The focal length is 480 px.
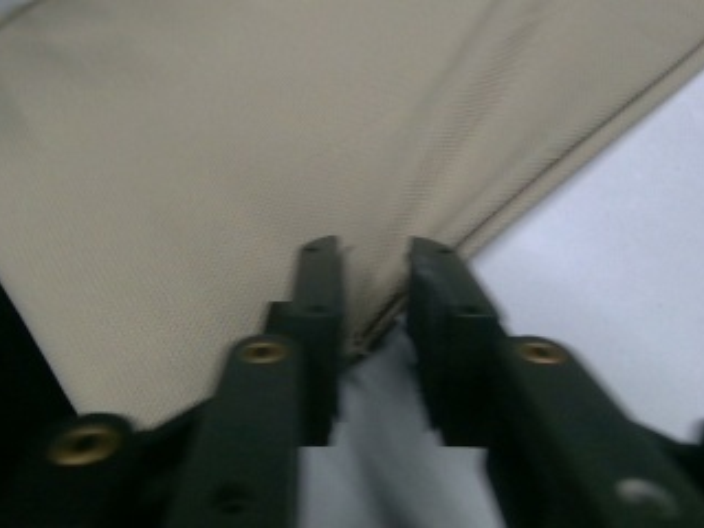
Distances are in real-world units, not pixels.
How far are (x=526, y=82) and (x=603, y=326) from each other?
0.083m

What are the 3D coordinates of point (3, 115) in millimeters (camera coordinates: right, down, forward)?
(-110, -47, 146)

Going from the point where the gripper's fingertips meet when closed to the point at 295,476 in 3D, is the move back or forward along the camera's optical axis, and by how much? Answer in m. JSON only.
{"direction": "back", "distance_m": 0.062}

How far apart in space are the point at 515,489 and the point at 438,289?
0.032 meters

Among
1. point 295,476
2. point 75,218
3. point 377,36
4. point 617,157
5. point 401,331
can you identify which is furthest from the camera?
point 377,36

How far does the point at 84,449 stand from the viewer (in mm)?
56

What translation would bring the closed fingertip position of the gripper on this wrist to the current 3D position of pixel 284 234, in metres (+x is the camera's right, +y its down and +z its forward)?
(-0.021, -0.014, 0.002)

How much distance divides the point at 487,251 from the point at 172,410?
0.082 metres

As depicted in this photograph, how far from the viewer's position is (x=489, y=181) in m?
0.127

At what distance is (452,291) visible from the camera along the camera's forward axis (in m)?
0.080

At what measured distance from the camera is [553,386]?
63 mm

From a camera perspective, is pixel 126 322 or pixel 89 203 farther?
pixel 89 203

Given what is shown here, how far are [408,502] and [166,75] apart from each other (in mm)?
147

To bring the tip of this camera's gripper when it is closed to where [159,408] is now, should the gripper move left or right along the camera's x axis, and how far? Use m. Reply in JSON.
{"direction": "left", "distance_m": 0.041}

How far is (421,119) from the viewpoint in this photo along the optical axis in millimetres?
139

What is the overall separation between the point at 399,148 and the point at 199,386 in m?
0.081

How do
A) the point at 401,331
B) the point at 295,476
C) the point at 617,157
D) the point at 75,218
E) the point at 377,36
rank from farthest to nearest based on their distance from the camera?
the point at 377,36, the point at 617,157, the point at 75,218, the point at 401,331, the point at 295,476

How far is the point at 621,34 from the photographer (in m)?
0.168

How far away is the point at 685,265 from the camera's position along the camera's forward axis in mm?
124

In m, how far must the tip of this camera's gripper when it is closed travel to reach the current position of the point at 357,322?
0.016

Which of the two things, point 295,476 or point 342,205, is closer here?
point 295,476

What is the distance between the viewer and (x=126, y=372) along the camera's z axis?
9.3 centimetres

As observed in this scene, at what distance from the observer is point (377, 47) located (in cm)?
16.3

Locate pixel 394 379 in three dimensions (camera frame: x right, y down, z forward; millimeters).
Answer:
(9, 23, 97)

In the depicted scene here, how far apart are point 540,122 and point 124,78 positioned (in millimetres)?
136

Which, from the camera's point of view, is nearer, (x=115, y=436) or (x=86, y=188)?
(x=115, y=436)

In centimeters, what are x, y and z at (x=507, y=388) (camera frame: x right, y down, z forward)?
(2.1, 1.7, 6.7)
